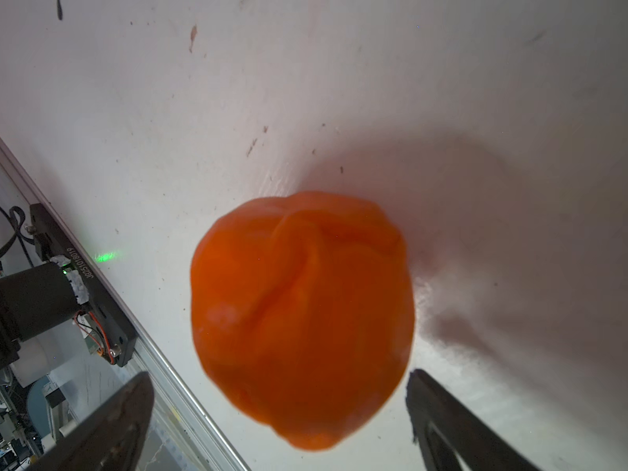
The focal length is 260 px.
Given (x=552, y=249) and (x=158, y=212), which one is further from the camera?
(x=158, y=212)

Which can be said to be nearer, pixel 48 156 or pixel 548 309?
pixel 548 309

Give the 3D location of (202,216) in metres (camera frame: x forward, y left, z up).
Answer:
(0.154, 0.069, 0.011)

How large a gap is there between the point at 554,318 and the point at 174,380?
0.898 feet

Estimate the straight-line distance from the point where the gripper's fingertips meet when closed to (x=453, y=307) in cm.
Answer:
6.8

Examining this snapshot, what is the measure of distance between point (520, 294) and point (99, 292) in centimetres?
33.2

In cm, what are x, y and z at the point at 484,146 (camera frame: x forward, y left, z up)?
(8.8, -5.1, 2.6)

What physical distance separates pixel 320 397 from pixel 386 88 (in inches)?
3.65

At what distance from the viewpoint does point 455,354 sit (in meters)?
0.111

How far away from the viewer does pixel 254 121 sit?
119 millimetres

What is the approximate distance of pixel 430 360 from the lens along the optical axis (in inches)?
4.58

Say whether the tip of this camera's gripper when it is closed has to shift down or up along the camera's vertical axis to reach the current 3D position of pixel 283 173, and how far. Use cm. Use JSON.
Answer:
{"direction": "up", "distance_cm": 7.7}

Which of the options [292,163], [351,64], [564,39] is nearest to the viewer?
[564,39]

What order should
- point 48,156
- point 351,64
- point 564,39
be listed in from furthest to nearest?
point 48,156 → point 351,64 → point 564,39

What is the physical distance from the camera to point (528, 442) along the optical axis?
109 mm

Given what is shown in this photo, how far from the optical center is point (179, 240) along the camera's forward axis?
172mm

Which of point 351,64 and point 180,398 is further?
point 180,398

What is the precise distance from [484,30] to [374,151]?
1.63 inches

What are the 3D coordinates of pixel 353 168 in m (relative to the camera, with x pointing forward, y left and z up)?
(0.107, -0.015, 0.025)

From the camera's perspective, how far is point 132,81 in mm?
148

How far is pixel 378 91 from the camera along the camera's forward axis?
0.095m

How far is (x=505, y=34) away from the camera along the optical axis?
0.079 m

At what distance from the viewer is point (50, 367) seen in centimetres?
49.8

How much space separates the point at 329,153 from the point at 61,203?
0.309 meters

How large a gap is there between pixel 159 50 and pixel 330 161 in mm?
112

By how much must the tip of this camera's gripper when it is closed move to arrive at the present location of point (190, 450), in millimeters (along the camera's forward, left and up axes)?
(169, 119, -160)

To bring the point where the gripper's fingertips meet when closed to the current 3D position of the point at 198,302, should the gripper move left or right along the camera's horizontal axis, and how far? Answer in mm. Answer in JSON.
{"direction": "left", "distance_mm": 25}
